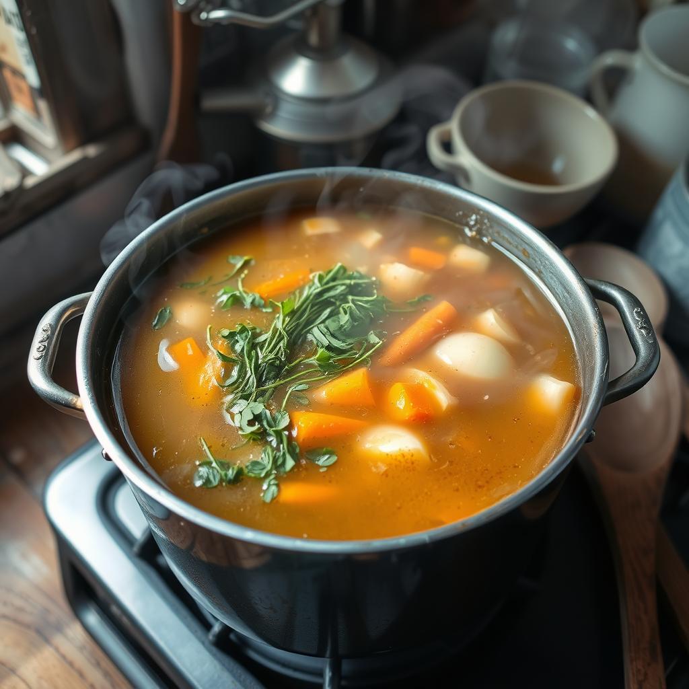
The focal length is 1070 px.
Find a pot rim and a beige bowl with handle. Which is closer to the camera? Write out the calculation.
Pot rim: at (299, 543), depth: about 47.4 cm
Beige bowl with handle: at (525, 149), depth: about 84.3 cm
Compare the depths: 47.4 < 84.3
Answer: pot rim
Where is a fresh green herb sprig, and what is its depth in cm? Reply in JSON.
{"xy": [278, 365], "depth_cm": 59.5}
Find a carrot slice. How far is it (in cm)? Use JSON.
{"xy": [321, 427], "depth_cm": 56.9}
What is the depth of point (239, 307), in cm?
63.3
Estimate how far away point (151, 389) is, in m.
0.59
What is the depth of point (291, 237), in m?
0.68
